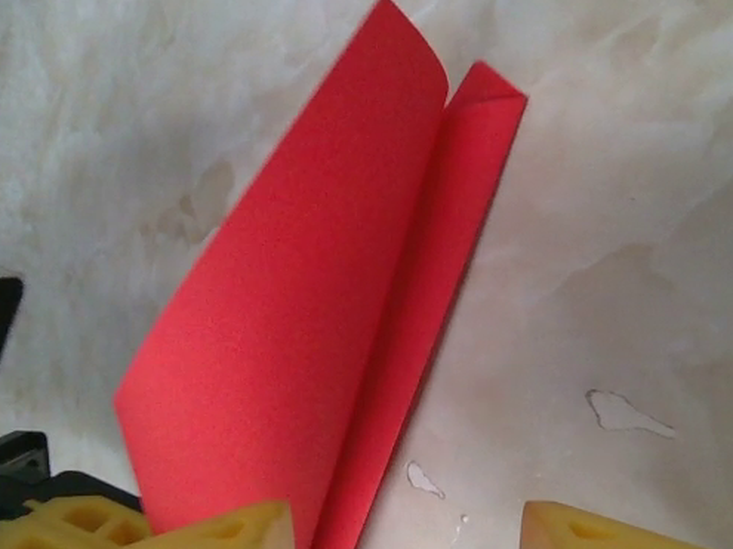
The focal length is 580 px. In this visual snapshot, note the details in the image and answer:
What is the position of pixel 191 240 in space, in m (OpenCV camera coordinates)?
(-0.065, -0.012, 0.222)

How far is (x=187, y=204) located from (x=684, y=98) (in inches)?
6.97

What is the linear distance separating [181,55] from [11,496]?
0.166 metres

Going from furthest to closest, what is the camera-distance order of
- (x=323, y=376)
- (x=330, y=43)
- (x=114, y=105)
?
1. (x=114, y=105)
2. (x=330, y=43)
3. (x=323, y=376)

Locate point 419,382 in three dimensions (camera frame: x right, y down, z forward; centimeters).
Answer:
(1.3, 2.6, 13.6)

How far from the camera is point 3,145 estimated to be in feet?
1.414

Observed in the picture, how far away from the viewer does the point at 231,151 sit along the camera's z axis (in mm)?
205

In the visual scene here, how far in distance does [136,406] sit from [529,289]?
0.085 metres

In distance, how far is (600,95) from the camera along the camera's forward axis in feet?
0.357

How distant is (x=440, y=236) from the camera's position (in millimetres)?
131

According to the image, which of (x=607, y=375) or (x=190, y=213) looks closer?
(x=607, y=375)

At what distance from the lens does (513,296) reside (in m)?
0.120

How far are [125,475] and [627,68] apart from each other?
0.250 meters

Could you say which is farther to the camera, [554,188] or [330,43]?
[330,43]

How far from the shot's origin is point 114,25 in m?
0.288

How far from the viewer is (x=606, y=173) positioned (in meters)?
0.107

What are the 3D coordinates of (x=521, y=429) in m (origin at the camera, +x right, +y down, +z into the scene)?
(0.032, 0.032, 0.116)

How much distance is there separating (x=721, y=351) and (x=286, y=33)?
15.2 cm

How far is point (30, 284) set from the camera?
0.370m

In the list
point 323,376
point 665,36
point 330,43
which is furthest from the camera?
point 330,43

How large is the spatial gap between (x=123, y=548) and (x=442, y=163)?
9.5 centimetres

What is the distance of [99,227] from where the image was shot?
0.290 m

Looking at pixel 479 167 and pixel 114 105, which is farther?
pixel 114 105
